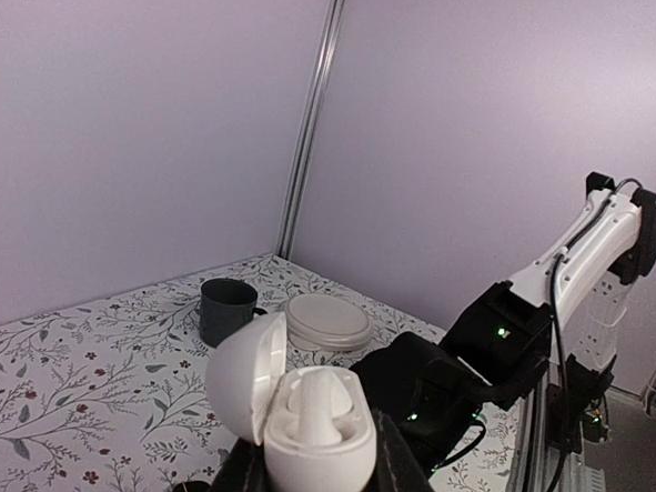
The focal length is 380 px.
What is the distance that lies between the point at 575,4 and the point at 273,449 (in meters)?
0.930

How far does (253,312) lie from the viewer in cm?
57.5

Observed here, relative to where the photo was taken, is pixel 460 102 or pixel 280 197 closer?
pixel 460 102

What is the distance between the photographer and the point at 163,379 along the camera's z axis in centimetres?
46.6

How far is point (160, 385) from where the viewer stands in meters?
0.453

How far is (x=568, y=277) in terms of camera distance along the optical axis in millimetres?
283

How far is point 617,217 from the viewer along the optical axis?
29.8cm

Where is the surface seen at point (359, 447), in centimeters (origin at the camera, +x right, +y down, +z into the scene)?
(0.6, 3.8, 6.5)

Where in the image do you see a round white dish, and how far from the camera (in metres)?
[326,322], 0.680 metres

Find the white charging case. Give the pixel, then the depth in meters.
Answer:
[311, 432], 0.067 meters

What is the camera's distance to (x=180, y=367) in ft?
1.642

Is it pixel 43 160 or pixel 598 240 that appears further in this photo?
pixel 43 160

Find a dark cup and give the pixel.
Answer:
(229,310)

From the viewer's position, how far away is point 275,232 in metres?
1.022

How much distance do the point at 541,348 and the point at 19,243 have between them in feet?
2.175

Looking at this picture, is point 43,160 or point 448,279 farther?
point 448,279

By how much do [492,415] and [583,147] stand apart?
0.552 meters

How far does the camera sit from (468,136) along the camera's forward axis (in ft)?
2.508

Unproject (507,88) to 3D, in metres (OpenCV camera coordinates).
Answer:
(0.386, -0.334, 0.700)

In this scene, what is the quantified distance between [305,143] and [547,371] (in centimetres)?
80.7
